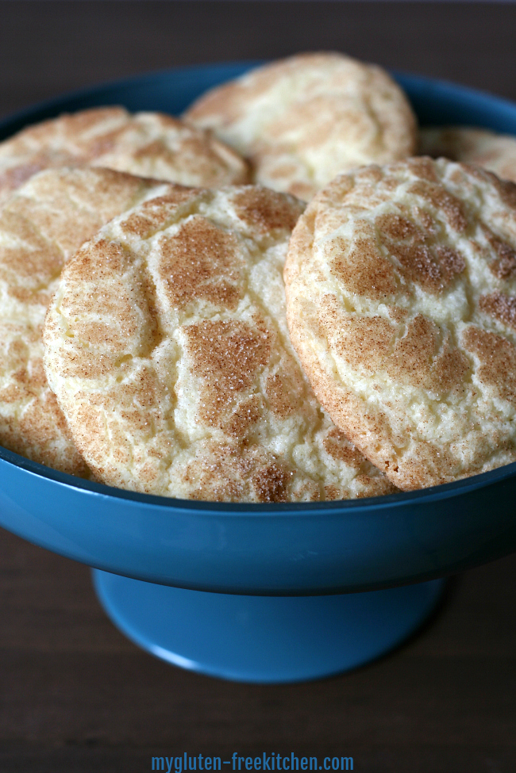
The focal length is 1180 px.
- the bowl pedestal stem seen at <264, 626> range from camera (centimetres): 31.6
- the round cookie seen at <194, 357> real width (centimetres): 7.4
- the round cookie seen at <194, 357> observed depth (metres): 0.271
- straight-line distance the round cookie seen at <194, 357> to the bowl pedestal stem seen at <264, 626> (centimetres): 8.6
